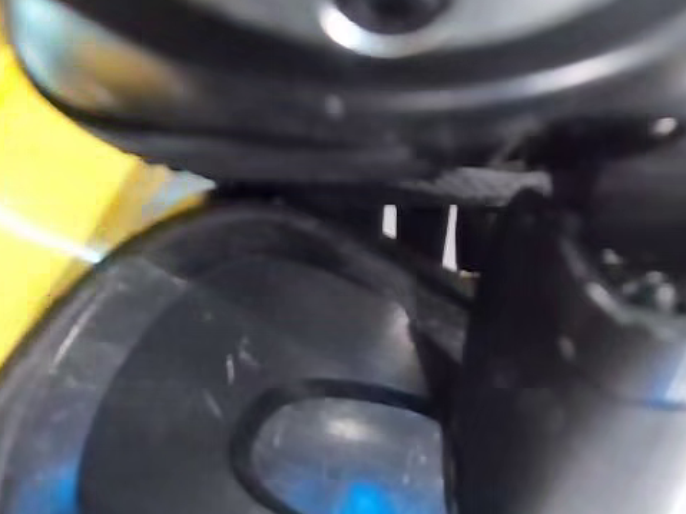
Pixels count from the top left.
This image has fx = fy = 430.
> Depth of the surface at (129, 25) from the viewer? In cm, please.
5.0
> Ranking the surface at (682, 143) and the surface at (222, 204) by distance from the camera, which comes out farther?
surface at (222, 204)
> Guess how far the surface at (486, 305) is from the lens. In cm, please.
5.9
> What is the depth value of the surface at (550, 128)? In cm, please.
4.7
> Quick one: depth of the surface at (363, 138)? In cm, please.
5.3
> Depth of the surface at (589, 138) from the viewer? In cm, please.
4.7
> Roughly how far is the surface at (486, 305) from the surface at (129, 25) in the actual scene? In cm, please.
5.4
